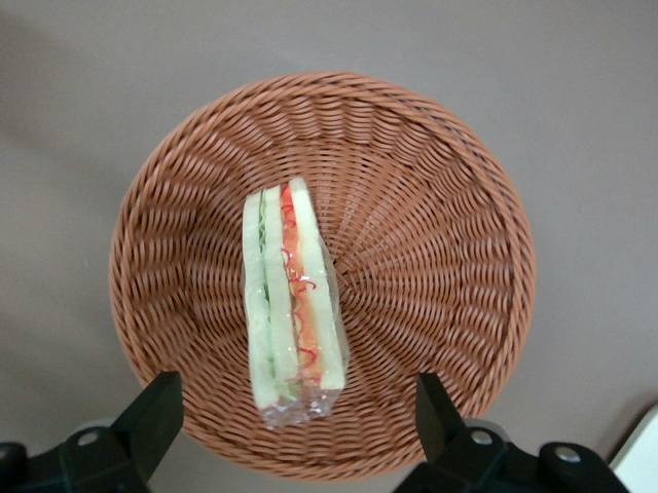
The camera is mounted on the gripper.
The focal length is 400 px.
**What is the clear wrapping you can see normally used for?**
Keeping food fresh and clean.

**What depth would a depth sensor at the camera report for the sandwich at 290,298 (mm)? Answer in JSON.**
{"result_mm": 231}

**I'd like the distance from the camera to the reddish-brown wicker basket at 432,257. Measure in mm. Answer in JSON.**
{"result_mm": 309}

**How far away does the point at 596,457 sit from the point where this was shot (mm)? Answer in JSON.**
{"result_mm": 96}

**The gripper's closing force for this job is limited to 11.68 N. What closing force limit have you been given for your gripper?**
My closing force is limited to 11.68 N.

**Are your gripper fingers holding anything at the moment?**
No, nothing is held.

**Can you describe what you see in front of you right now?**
I'm looking down at a round, reddish-brown woven basket on a plain grey surface, with a wrapped sandwich lying inside it. My two black gripper fingers show along the bottom edge, and part of a white object is visible at the lower right.

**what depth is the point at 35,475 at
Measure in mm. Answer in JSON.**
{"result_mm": 98}

